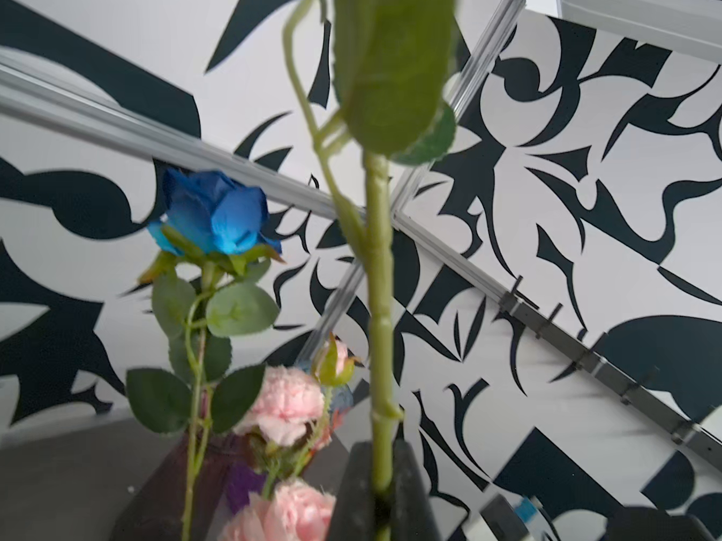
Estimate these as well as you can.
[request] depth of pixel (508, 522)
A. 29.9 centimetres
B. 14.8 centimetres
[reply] A
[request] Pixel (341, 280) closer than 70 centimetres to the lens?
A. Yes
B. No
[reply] B
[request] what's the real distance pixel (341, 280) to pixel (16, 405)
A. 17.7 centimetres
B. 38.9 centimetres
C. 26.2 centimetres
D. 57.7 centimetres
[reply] D
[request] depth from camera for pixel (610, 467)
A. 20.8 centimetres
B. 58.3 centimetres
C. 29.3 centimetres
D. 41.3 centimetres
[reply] B
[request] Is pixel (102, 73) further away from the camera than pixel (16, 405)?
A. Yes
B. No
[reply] B
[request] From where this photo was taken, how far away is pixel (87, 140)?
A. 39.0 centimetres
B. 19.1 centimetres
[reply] A
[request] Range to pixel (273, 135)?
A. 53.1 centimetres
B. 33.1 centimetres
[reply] A
